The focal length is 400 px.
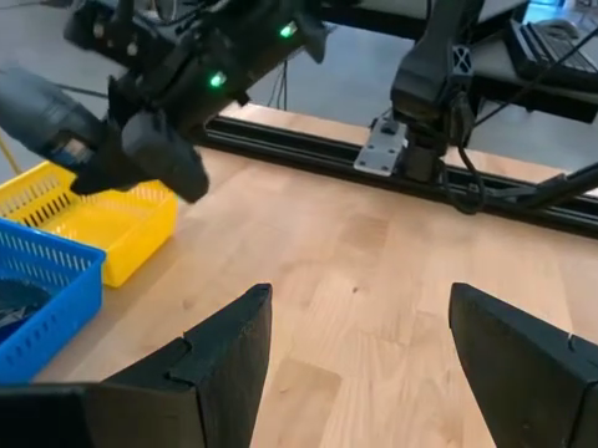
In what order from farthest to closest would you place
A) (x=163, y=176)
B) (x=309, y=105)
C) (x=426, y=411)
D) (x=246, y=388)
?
(x=309, y=105)
(x=426, y=411)
(x=163, y=176)
(x=246, y=388)

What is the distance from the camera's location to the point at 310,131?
0.640 meters

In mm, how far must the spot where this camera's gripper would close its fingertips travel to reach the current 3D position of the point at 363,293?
277

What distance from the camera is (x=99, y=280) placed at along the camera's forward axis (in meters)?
0.326

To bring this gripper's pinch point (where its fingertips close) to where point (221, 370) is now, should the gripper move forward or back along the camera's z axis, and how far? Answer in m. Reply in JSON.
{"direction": "back", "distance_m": 0.039}

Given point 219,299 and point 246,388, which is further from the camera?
point 219,299

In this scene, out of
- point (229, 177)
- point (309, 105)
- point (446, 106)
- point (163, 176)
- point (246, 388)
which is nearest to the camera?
point (246, 388)

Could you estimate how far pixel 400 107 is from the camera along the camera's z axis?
1.564ft

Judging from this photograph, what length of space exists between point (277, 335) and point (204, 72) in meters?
0.208

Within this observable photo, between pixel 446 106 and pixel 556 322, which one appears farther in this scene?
pixel 446 106

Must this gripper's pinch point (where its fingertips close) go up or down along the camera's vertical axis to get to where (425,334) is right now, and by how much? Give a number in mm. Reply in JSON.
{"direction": "down", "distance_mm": 75}

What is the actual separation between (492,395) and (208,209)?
42.1 cm

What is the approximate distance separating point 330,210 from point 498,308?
0.397 metres

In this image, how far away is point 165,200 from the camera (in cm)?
39.1

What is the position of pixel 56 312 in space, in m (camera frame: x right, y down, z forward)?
(-0.170, 0.063, 0.290)

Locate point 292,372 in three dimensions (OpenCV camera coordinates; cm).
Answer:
(-0.5, 11.4, 30.8)

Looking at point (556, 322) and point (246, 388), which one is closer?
point (246, 388)

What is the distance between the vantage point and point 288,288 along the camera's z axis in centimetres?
38.0

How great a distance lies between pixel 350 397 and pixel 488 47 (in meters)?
0.856

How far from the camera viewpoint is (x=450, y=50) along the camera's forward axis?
424mm

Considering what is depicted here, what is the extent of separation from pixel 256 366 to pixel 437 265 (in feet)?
1.173

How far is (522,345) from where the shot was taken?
0.070 meters

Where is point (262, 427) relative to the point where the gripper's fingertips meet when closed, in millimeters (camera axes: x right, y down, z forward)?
(-41, 119, 166)

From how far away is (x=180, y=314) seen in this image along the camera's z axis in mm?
351

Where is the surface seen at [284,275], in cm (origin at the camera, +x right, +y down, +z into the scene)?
(-1.3, 5.0, 39.3)

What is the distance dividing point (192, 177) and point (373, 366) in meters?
0.198

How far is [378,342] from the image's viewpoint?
33.3 cm
